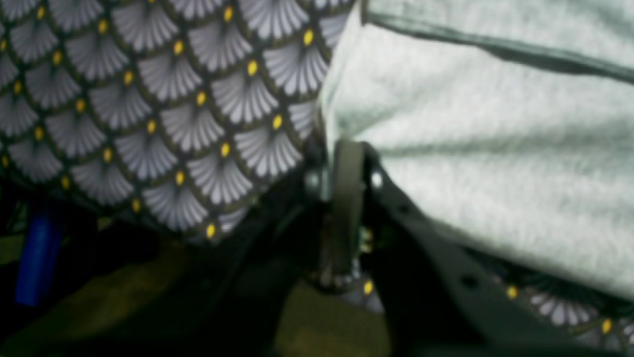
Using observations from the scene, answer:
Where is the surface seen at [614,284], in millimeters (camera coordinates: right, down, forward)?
(106, 38, 104)

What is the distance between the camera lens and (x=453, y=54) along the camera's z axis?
0.370ft

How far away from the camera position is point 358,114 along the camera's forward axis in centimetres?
12.0

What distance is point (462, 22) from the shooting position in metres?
0.111

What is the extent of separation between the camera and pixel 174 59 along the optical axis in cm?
15.0

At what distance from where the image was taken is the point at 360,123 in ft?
0.396

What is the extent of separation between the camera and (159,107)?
15.3 centimetres

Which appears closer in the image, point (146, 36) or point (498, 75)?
point (498, 75)

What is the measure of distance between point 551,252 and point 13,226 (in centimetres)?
30.7

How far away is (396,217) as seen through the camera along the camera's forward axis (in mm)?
82

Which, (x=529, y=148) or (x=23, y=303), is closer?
(x=529, y=148)

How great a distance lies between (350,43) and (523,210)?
0.299ft

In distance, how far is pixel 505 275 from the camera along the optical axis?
0.125 meters

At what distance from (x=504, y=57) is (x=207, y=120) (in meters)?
0.127

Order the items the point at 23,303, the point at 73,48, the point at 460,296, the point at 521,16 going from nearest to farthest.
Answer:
the point at 460,296
the point at 521,16
the point at 73,48
the point at 23,303

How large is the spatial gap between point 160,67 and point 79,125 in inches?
2.05

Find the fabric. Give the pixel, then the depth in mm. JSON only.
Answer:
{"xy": [478, 145], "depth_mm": 113}

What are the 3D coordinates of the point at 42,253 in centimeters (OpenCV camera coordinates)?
(-19.7, 5.4, 23.3)
